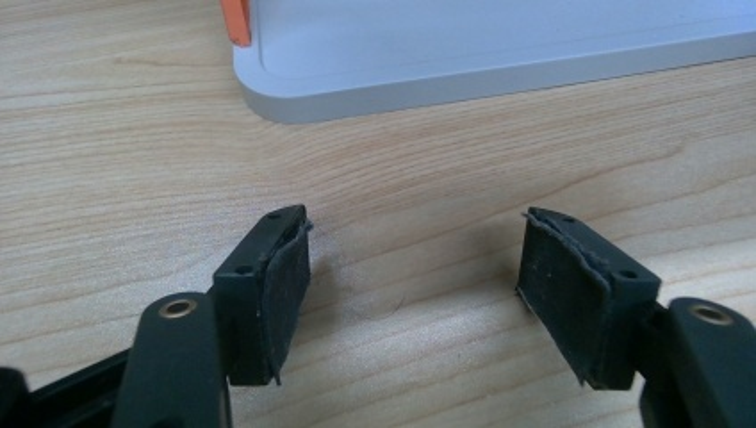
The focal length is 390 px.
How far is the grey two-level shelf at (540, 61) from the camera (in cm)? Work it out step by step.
Actual size: about 18.4 cm
Endpoints: (234, 61), (714, 61)
Size in pixels = 714 - 234 = 480 px
Distance from the camera = focal length * actual size / size in pixels = 390 * 18.4 / 480 = 14.9 cm
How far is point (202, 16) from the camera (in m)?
0.167
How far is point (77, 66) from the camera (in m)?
0.151
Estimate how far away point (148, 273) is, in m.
0.109
